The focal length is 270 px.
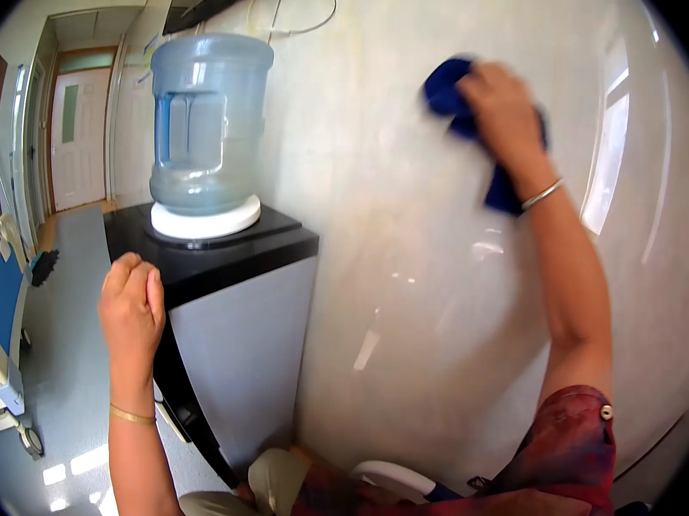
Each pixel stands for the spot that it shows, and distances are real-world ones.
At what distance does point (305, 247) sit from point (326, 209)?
0.11m

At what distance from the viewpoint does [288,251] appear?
37.1 cm

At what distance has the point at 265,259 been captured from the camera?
34.5 centimetres

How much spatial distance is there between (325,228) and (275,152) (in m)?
0.20

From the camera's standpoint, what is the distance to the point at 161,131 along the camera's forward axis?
253mm

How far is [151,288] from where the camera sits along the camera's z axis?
210 mm

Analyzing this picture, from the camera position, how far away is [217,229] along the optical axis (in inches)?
13.87

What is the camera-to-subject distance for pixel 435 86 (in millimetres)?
280

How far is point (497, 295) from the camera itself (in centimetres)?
34.0

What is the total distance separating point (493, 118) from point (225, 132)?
31.0 centimetres

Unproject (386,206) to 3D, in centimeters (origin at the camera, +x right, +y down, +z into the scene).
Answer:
(6.5, -8.0, 40.4)

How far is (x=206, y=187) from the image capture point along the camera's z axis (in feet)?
1.12

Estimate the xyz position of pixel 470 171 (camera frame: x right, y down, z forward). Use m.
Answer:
(0.169, -0.115, 0.312)

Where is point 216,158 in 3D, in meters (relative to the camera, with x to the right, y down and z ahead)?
(-0.163, -0.129, 0.295)

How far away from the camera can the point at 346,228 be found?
1.505 feet
